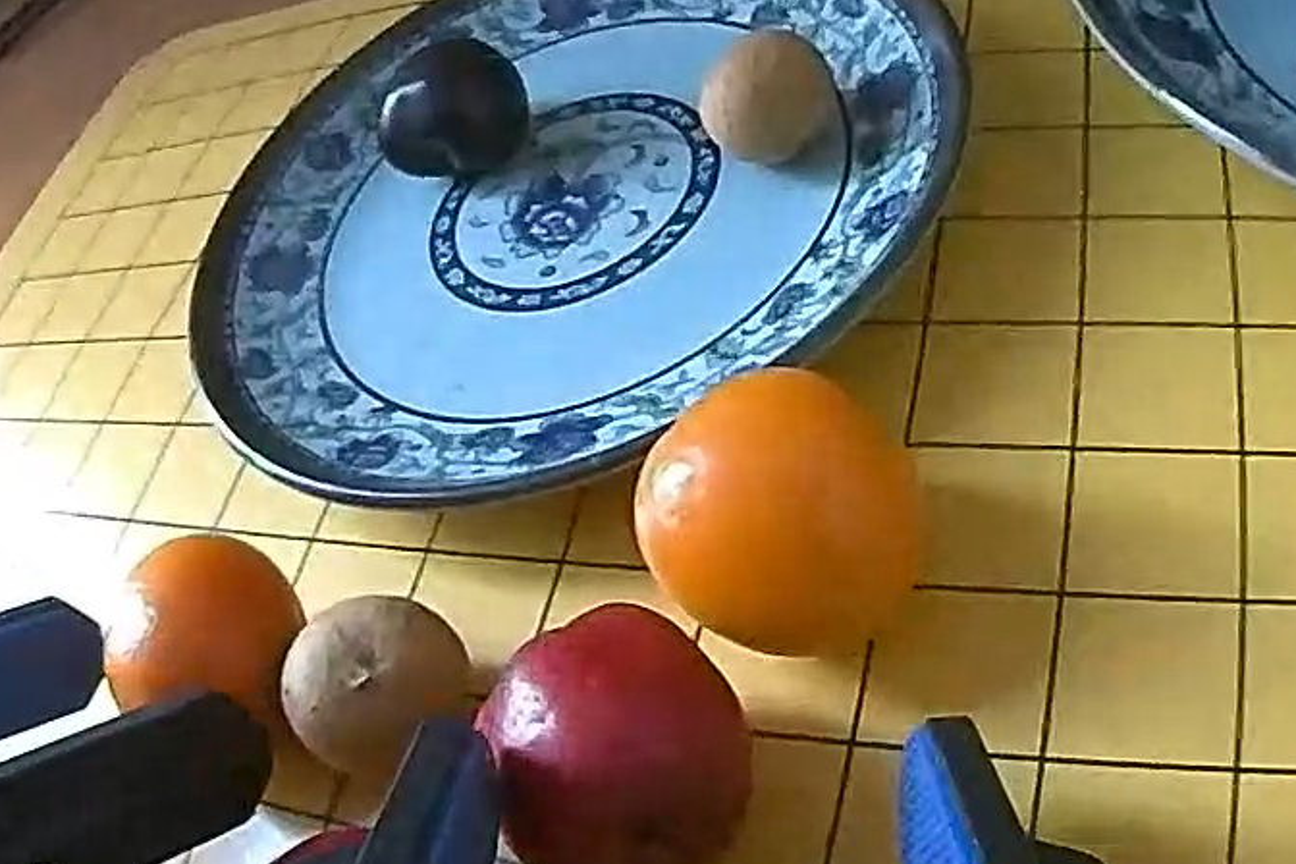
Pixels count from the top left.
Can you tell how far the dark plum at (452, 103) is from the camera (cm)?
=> 21cm
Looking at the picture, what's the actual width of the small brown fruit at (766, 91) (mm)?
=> 23mm
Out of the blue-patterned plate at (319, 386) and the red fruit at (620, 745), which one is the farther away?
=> The blue-patterned plate
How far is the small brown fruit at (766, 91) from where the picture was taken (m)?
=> 0.19m
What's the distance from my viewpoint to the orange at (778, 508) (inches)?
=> 5in
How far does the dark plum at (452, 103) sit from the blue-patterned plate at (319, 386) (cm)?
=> 6cm
